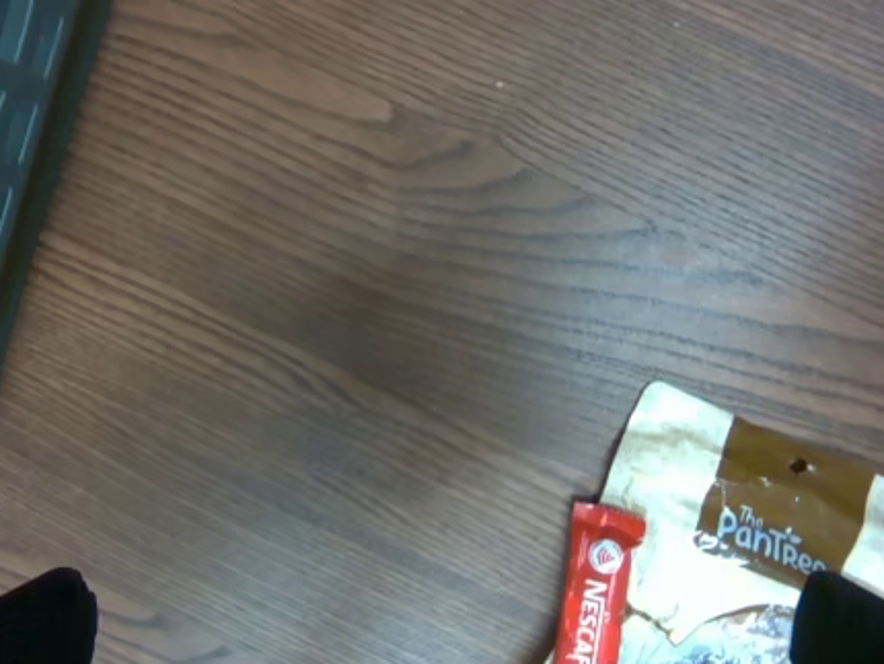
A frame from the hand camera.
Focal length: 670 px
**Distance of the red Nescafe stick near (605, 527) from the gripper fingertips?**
23.1cm

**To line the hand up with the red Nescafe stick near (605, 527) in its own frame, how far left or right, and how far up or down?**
7.8cm right, then 12.8cm down

